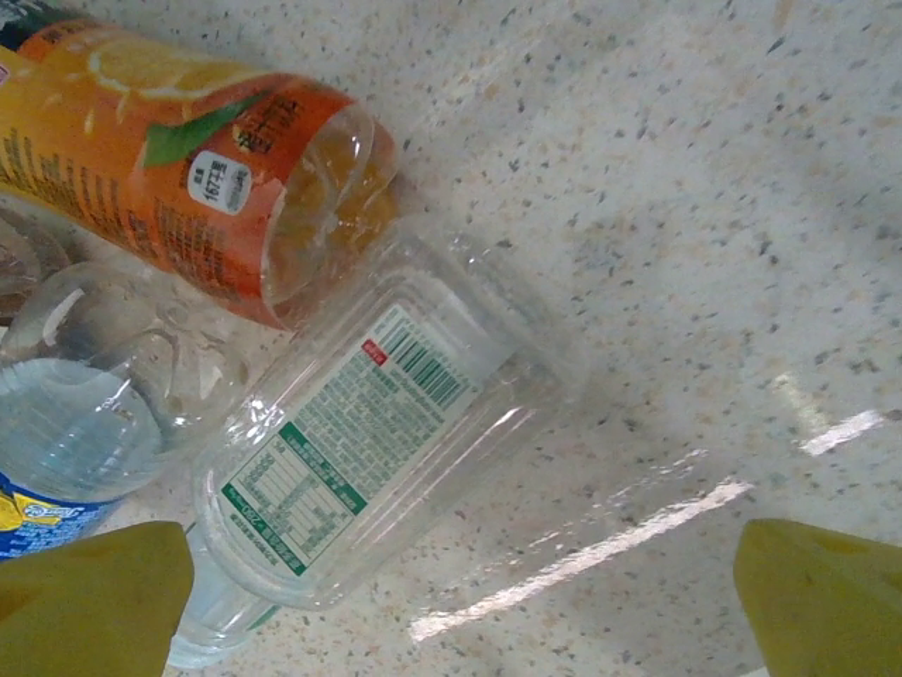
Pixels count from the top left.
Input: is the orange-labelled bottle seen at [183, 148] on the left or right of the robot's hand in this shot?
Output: left
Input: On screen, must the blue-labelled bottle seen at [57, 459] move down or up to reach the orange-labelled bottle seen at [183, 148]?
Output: up
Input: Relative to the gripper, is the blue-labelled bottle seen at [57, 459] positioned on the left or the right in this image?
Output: left
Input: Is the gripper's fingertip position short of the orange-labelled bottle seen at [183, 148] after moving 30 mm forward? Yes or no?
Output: Yes.
